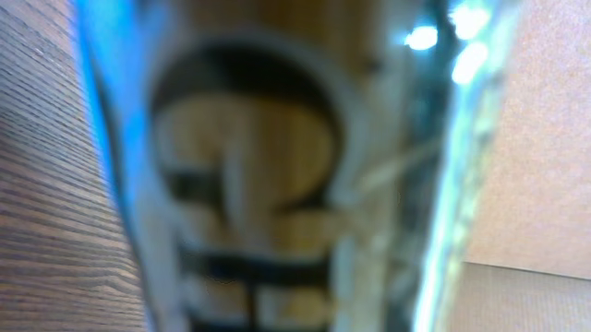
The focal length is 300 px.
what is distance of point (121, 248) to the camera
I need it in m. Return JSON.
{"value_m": 0.168}
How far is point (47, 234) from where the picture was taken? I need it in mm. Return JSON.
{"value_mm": 138}
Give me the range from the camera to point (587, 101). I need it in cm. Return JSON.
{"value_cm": 21.6}
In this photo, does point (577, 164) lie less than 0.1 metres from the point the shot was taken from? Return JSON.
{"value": false}
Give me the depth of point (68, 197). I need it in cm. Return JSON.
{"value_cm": 14.6}
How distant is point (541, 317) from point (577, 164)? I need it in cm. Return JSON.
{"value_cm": 39.3}
